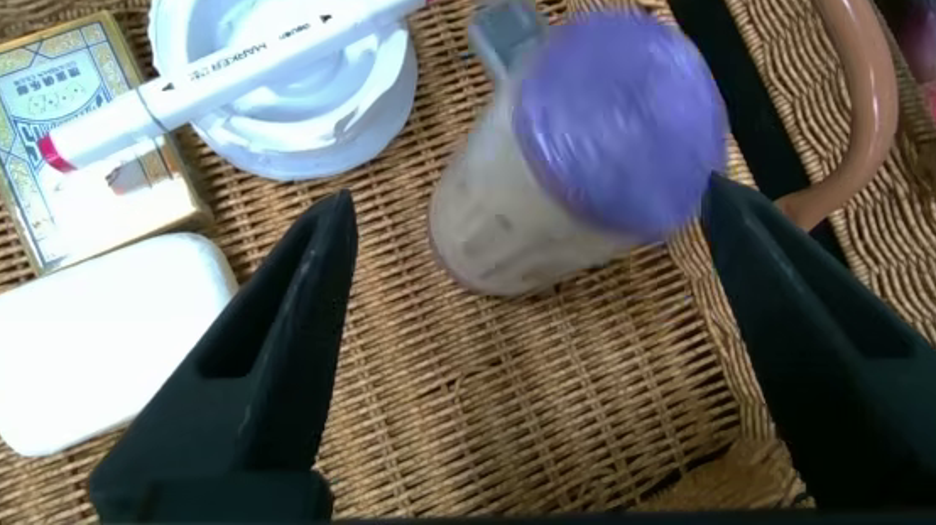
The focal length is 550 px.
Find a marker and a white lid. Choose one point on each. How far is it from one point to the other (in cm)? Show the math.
Marker: at (154, 108), depth ~ 19.1 cm
White lid: at (313, 122), depth ~ 21.1 cm
Difference in the image plane ~ 5.0 cm
Depth difference = 21.1 - 19.1 = 2.0 cm
Total distance = sqrt(difference in the image plane**2 + depth difference**2) = sqrt(5.0**2 + 2.0**2) = 5.4 cm
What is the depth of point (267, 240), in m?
0.232
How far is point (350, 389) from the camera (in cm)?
22.1
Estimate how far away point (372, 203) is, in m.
0.240
